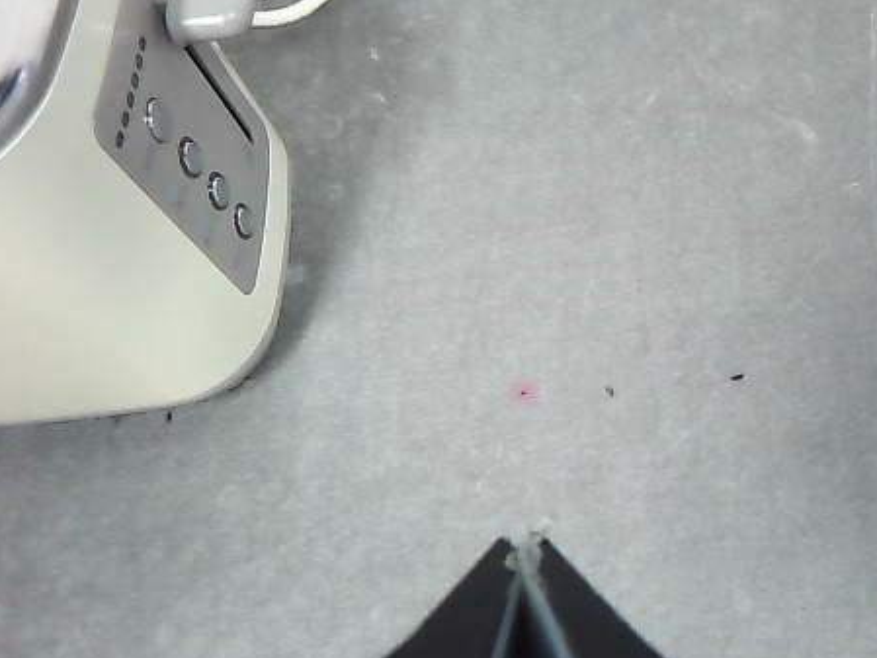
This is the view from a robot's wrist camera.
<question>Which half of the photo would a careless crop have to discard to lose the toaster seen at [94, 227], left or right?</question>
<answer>left</answer>
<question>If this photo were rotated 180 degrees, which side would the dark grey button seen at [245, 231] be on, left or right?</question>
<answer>right</answer>
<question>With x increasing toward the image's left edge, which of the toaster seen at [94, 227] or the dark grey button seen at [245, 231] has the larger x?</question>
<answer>the toaster</answer>
